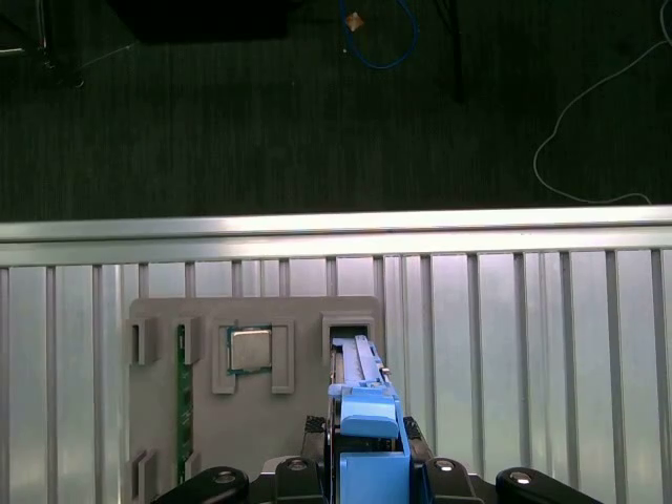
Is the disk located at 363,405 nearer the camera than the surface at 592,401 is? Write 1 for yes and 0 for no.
1

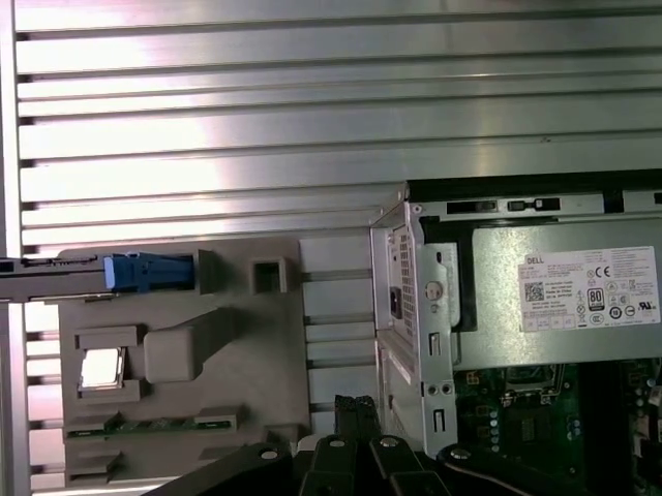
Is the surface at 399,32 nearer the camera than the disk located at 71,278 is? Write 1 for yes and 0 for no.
0

